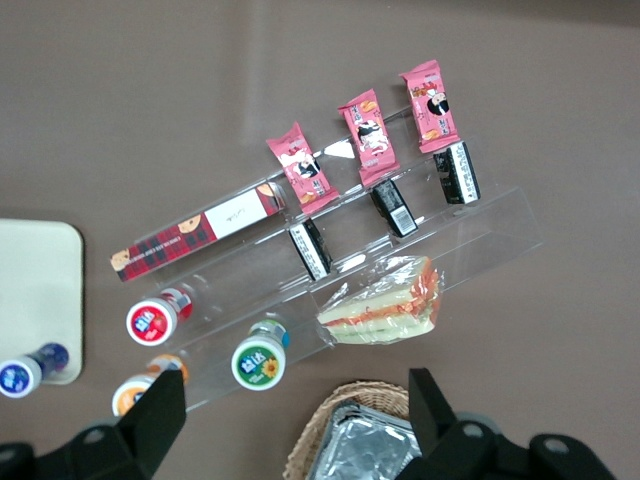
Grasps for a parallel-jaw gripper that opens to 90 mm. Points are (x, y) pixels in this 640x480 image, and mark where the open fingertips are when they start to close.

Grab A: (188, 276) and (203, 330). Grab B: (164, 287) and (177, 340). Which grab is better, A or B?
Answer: B

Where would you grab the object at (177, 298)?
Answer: [[143, 291], [177, 342]]

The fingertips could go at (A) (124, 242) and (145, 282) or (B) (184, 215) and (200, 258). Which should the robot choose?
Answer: B

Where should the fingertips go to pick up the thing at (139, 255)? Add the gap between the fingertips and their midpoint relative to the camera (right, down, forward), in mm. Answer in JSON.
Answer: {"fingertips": [[192, 211], [211, 252]], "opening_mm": 64, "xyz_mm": [-172, -13, 544]}

